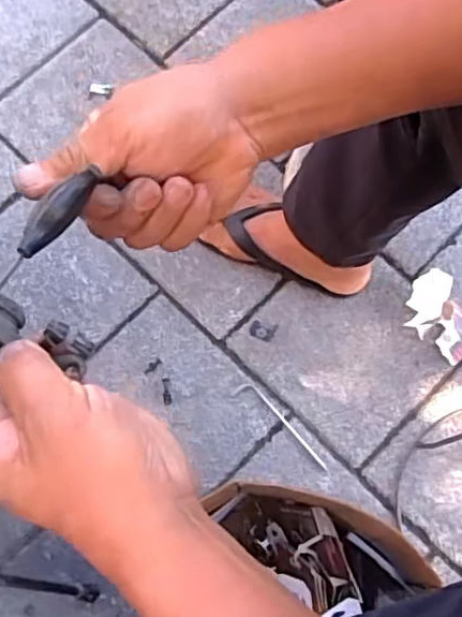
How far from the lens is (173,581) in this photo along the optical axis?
0.273 meters

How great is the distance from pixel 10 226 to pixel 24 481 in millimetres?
741

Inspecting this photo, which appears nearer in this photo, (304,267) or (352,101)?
(352,101)

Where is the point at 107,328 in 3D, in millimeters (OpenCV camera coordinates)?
(-171, 31, 917)

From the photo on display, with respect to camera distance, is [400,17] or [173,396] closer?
[400,17]

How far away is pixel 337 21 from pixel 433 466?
2.017 ft

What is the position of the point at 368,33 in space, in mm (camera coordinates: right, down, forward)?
(77, -153, 404)

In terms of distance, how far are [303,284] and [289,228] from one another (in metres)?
0.105

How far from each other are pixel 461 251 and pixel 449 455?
0.960ft

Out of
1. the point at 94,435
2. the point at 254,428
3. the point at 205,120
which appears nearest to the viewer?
the point at 94,435

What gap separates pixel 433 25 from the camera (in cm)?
39.8

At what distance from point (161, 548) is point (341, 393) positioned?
636 millimetres

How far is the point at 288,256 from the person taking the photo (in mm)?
890

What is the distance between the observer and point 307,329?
921mm

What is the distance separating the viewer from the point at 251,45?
1.323 feet

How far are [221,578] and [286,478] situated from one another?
57.9 centimetres

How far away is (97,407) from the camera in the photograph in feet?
0.938

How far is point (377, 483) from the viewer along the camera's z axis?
2.782 ft

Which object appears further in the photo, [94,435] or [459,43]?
[459,43]

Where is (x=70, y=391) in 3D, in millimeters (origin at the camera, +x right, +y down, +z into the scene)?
(-71, 37, 290)

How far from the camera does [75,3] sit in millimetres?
1089

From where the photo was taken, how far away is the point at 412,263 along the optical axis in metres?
0.959

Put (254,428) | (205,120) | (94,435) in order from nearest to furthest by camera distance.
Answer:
(94,435) → (205,120) → (254,428)
